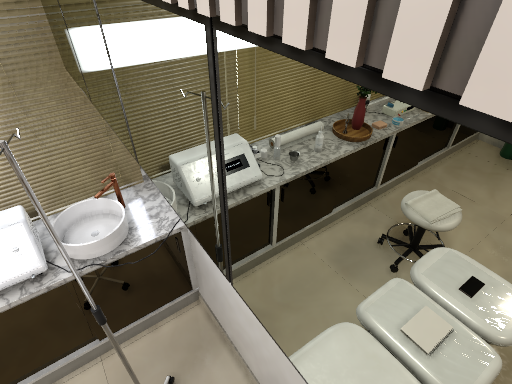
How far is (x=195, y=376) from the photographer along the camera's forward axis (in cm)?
202.1

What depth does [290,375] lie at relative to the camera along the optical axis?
1.422 metres

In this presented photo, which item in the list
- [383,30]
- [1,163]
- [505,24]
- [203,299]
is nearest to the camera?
[505,24]

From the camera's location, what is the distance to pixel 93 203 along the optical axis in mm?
1906

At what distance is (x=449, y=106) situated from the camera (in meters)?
0.150

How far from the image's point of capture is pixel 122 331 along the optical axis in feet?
6.895

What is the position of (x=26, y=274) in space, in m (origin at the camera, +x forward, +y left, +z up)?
(1.556, 1.112, -0.400)

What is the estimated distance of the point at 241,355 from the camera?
2.036m

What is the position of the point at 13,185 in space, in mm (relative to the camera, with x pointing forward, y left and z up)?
(1703, 1286, 34)

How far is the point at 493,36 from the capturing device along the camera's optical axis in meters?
0.104

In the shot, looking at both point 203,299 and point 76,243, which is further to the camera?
point 203,299

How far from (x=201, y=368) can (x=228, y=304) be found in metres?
0.564

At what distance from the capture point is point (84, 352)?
6.539ft

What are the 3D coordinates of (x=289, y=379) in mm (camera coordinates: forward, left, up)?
(1452, -151, -848)

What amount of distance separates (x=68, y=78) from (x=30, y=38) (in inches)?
8.62

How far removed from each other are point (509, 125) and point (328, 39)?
8.8cm

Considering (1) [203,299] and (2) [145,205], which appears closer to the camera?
(2) [145,205]

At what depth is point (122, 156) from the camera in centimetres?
198.0

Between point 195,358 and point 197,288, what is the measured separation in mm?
457

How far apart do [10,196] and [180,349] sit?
138.1 cm

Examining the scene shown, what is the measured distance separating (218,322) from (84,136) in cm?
145.4

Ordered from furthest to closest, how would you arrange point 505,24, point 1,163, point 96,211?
point 96,211, point 1,163, point 505,24

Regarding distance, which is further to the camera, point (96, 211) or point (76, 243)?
point (96, 211)
